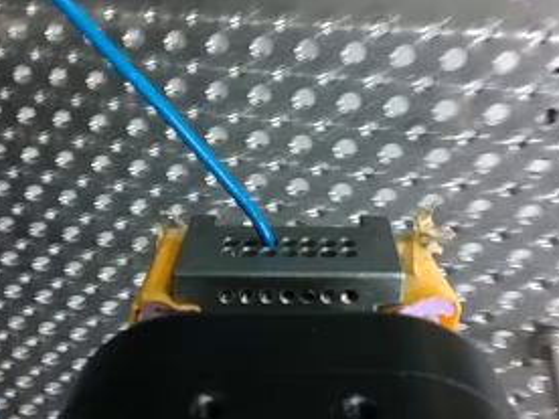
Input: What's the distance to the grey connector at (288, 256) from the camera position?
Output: Its depth is about 11.7 cm.
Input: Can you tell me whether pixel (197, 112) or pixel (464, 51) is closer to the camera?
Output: Going with pixel (464, 51).
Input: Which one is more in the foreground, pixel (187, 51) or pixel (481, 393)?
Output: Pixel (481, 393), it seems.
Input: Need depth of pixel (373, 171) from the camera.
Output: I'd say 26.8 cm.
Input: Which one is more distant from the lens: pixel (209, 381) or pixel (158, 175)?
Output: Pixel (158, 175), it's more distant.
